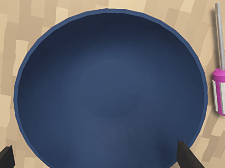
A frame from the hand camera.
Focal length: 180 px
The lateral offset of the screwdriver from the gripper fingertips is 5 inches right.
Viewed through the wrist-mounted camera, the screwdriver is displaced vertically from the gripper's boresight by 1 inch up.
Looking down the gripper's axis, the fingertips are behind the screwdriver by 3 inches.
